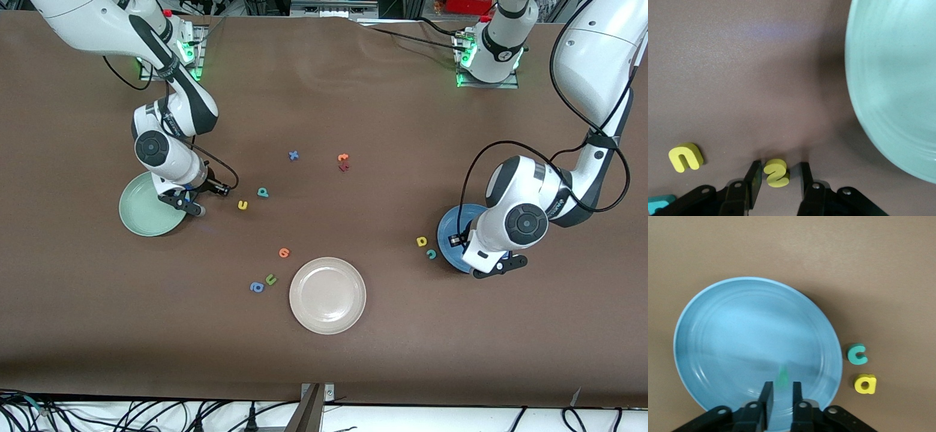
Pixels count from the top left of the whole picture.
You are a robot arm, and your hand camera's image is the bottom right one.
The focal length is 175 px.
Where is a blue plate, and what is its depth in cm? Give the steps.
Position in the image: (737, 337)
Opposite edges: (676, 325), (841, 378)
Size in pixels = √((841 - 676)² + (378 - 325)²) = 173 px
Real size ≈ 19.4 cm
Distance = focal length × real size / size in pixels = 175 × 19.4 / 173 = 19.6 cm
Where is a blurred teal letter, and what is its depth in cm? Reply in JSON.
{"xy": [782, 377], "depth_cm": 22.3}
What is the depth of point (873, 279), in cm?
18.5
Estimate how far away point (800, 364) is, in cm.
21.5
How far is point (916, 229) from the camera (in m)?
0.169
